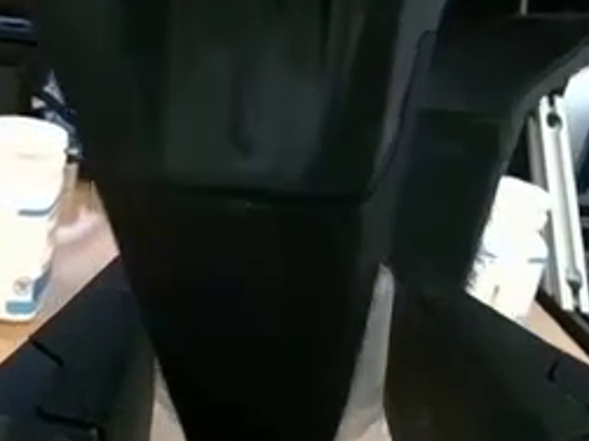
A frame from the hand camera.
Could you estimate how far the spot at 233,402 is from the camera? 0.08 m
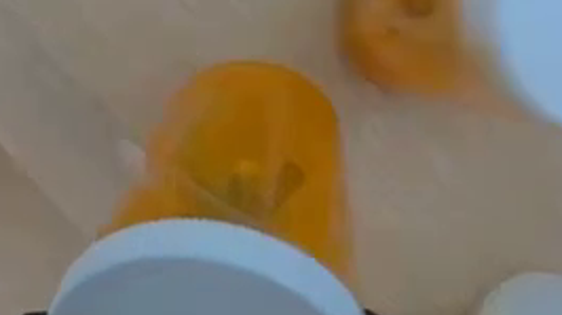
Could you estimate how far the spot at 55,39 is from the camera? 0.16 m
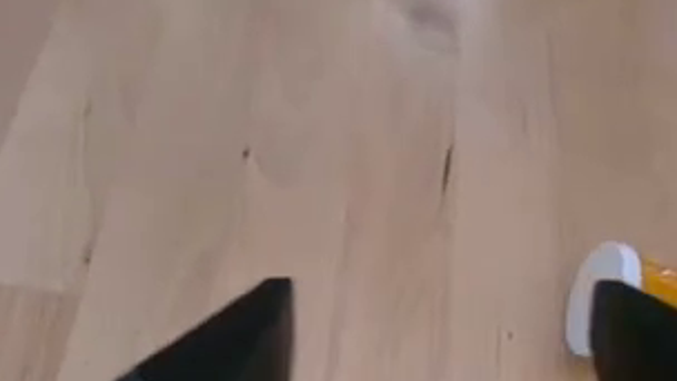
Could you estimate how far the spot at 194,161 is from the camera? 0.31 m
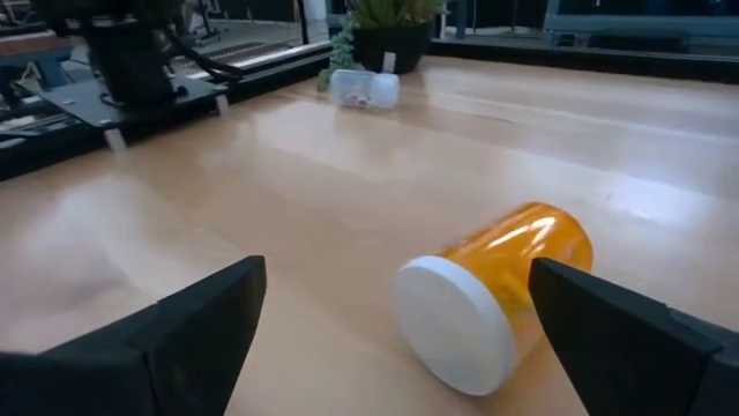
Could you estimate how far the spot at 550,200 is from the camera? 0.21 m
